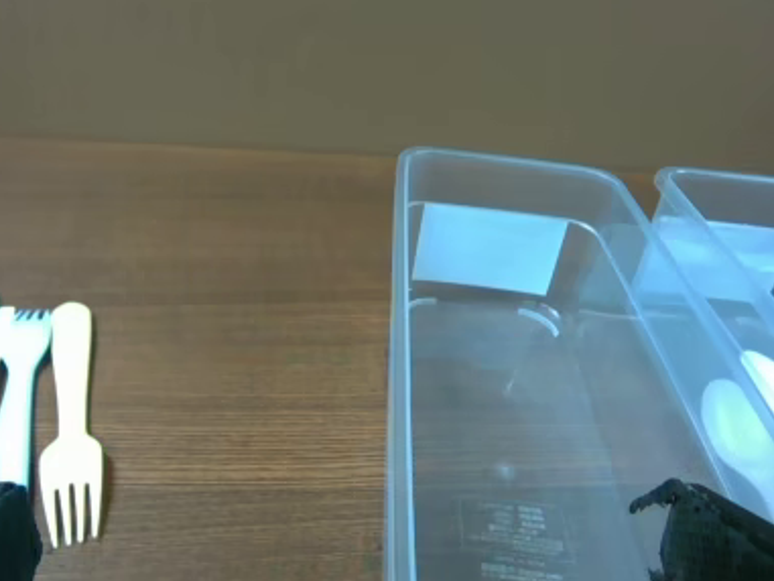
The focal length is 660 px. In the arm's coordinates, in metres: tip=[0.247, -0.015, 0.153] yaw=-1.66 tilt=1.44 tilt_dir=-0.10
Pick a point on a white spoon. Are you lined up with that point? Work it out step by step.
White spoon: at (732, 423)
Where the gripper would land if lowered vertically: below the picture
Gap right in the picture ≈ 0.190 m
Gap up in the picture ≈ 0.157 m
Picture right, in the arm's axes = (cos(yaw), sin(yaw)) = (cos(-1.66), sin(-1.66)) = (-0.089, -0.996)
Picture up, in the arm's axes = (-sin(yaw), cos(yaw)) = (0.996, -0.089)
Move = gap right * picture right + gap up * picture up = 0.190 * (-0.089, -0.996) + 0.157 * (0.996, -0.089) = (0.139, -0.203) m
Target = tip + move = (0.247, -0.015) + (0.139, -0.203) = (0.386, -0.218) m
Distance to move = sqrt(0.139^2 + (-0.203)^2) = 0.246 m
Lined up (within 0.02 m)? 0.246 >= 0.02, so no
